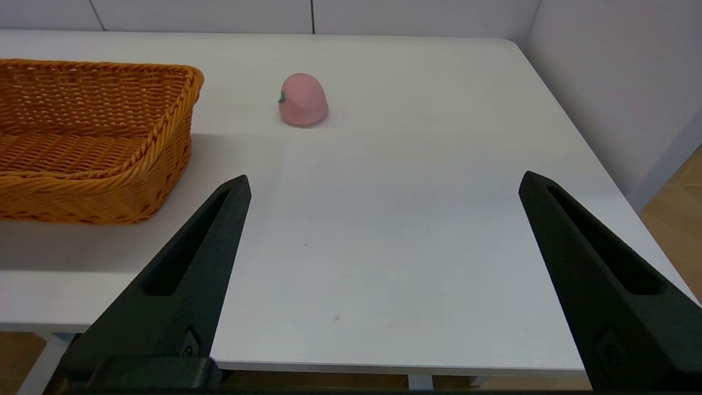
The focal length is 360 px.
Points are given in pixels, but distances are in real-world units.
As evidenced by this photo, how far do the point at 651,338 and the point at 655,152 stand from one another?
0.425m

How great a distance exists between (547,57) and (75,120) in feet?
2.337

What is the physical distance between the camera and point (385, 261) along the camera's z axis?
31.0 cm

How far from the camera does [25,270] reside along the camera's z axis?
0.305m

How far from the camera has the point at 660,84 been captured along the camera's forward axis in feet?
1.249

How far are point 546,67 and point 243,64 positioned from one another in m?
0.512

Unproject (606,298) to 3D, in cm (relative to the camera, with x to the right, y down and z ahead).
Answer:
(5.7, 2.3, 7.9)

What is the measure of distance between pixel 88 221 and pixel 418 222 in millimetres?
313

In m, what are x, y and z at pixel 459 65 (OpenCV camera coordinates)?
(0.177, -0.217, 0.581)

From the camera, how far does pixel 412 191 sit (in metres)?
0.371

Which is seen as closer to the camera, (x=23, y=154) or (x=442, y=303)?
(x=442, y=303)

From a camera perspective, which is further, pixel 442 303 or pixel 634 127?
pixel 634 127

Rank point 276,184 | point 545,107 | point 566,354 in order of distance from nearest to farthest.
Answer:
1. point 566,354
2. point 276,184
3. point 545,107

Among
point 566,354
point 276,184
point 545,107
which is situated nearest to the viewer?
point 566,354

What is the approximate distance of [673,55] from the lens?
1.196 feet

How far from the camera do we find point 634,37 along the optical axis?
0.415m

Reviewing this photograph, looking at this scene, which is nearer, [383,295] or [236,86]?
[383,295]

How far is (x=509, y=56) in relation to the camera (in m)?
0.607

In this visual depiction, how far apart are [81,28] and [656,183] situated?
0.984m

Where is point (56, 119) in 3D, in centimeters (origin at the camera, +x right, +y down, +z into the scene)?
(-36.5, -9.6, 43.4)

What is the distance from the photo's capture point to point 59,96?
0.415m

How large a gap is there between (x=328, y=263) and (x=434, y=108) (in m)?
0.285

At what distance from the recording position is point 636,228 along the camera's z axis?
0.341 m
